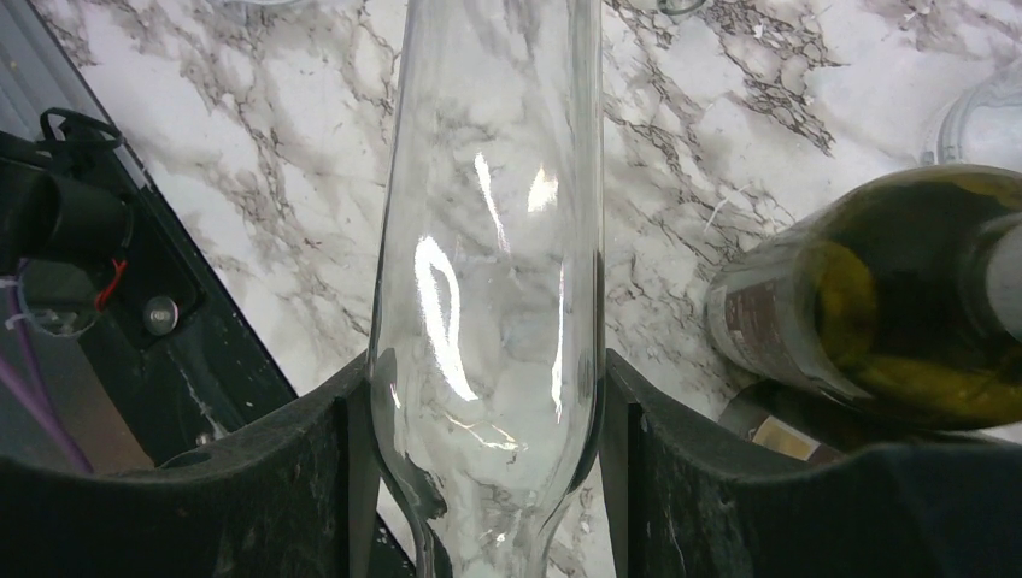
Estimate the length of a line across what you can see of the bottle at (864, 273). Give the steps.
Physical size ≈ 6.6 cm
Edge pixels: (864, 184), (864, 410)
Size in the image = 410 - 184 = 226 px
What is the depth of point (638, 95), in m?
0.344
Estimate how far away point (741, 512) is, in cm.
5.0
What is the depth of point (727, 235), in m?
0.328
